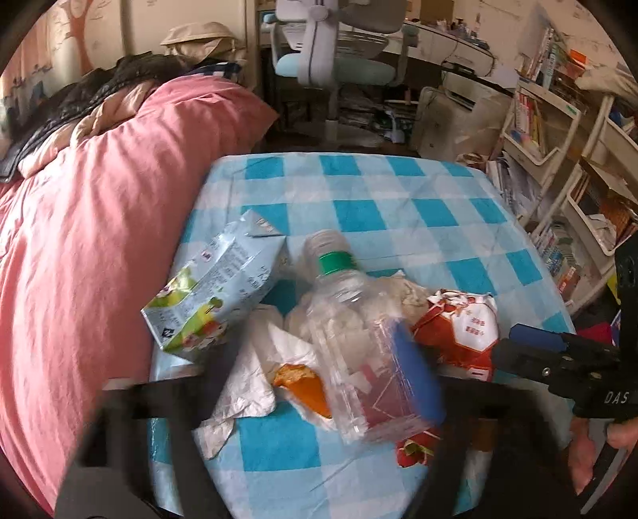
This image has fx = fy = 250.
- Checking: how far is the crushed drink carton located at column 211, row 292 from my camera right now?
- approx. 16.7 cm
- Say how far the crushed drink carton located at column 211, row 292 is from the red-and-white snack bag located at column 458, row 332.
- approx. 18.2 cm
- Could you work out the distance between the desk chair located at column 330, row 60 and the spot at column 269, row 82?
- approx. 76.8 cm
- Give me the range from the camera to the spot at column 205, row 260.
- approx. 18.0 cm
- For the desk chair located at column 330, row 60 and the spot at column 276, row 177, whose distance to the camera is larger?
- the desk chair located at column 330, row 60
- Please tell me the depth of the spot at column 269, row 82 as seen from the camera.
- approx. 102.9 cm
